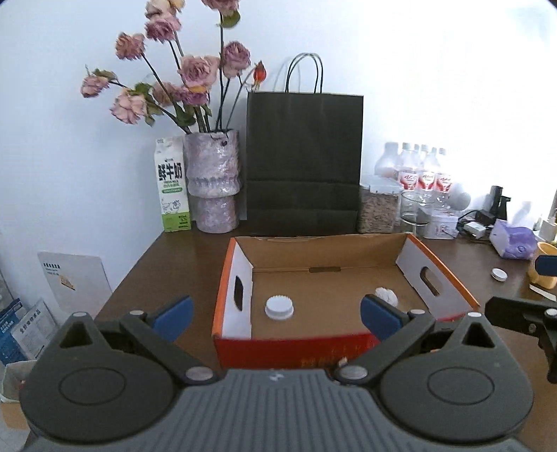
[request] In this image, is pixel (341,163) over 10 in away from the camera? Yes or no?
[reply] yes
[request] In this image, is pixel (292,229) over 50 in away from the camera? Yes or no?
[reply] no
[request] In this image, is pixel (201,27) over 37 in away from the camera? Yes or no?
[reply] no
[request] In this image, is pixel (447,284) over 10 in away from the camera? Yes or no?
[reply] yes
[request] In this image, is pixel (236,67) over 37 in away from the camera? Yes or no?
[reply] no
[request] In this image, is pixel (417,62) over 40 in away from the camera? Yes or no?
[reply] no
